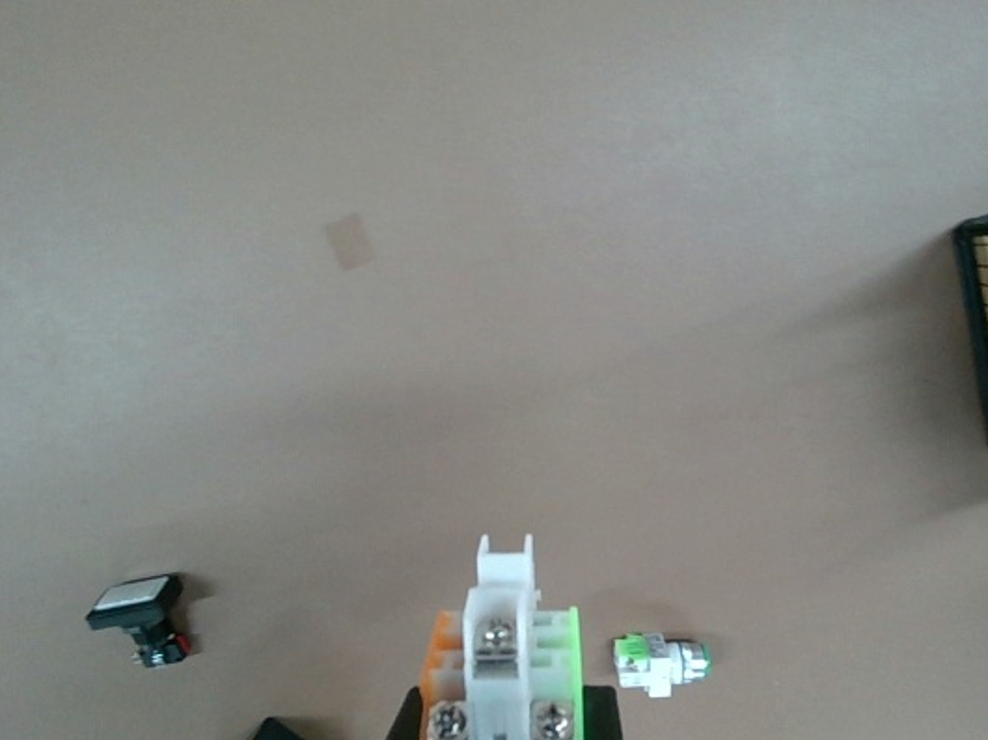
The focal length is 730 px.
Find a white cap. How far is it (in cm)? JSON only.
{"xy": [137, 614], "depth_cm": 46.9}
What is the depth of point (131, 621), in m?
0.471
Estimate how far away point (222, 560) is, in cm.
49.4
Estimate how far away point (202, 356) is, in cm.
45.7
